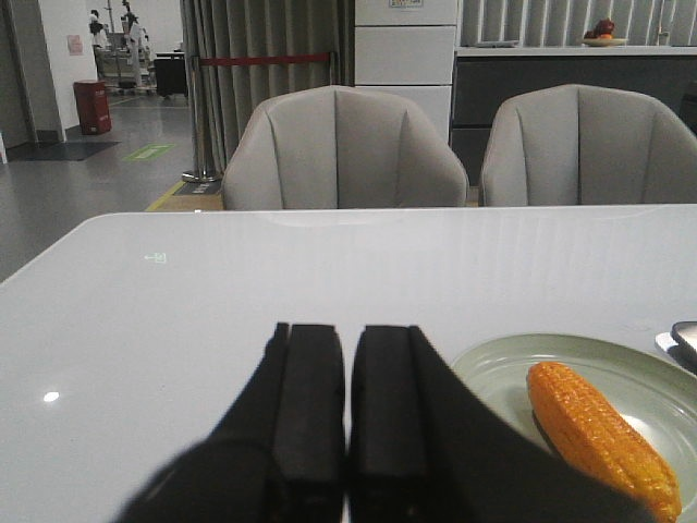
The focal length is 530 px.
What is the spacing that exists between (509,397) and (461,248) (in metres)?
0.33

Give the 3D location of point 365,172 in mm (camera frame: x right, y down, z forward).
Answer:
(35, -139, 1147)

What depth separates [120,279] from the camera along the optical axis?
0.63 m

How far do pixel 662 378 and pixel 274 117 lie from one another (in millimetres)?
877

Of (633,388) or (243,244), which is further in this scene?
(243,244)

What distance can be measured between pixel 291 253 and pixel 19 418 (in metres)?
0.36

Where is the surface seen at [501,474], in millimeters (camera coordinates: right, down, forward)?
(19, 29, 66)

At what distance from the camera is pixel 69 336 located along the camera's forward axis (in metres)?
0.51

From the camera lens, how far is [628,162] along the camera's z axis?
115.3 cm

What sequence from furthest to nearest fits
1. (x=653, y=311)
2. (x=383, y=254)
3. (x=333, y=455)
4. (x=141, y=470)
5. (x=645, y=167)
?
(x=645, y=167), (x=383, y=254), (x=653, y=311), (x=141, y=470), (x=333, y=455)

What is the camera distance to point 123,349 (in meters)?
0.49

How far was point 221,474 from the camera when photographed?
0.07 m

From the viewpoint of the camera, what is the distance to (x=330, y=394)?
8.9 cm

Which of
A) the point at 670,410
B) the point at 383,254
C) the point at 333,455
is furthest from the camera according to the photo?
the point at 383,254

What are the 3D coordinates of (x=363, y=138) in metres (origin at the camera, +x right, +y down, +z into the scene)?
(0.030, -0.211, 1.144)

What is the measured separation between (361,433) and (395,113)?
1095mm

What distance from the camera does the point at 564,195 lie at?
46.85 inches

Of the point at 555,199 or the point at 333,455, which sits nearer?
the point at 333,455

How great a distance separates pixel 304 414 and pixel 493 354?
377mm

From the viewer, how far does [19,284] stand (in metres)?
0.61

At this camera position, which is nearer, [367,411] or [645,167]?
[367,411]

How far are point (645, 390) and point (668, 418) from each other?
2.9 centimetres

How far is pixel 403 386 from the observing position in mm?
94
